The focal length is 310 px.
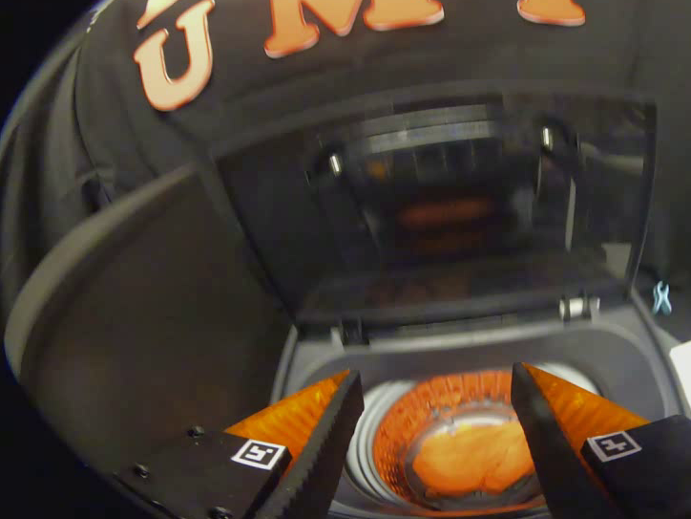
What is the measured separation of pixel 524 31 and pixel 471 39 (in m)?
0.116

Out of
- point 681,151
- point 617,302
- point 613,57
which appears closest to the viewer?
point 617,302

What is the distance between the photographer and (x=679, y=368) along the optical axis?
0.135m

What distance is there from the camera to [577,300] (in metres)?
0.272

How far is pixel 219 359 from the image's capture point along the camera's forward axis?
0.936 ft

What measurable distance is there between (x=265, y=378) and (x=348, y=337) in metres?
0.122

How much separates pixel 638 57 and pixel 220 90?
38.51 inches

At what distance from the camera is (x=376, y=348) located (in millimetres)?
346

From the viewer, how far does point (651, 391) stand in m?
0.152

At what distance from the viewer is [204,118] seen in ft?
2.048

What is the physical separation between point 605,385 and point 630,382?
0.178 ft

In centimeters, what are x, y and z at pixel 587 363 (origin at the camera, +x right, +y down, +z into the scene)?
(28.4, 15.8, 27.1)

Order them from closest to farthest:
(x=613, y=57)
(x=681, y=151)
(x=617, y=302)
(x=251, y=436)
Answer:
(x=251, y=436) < (x=617, y=302) < (x=613, y=57) < (x=681, y=151)

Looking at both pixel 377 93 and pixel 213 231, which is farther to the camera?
pixel 377 93

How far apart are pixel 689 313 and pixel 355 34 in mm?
1544

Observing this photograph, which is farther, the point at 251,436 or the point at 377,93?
the point at 377,93

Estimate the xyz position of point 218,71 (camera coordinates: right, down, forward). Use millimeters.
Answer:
(-347, -476, 538)

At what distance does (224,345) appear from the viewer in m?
0.297

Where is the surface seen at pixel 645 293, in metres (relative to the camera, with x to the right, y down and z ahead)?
(1.058, 0.172, 0.706)

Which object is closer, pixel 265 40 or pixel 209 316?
pixel 209 316

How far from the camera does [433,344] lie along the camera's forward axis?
0.324m

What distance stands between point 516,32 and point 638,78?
328 mm

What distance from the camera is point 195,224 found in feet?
0.924
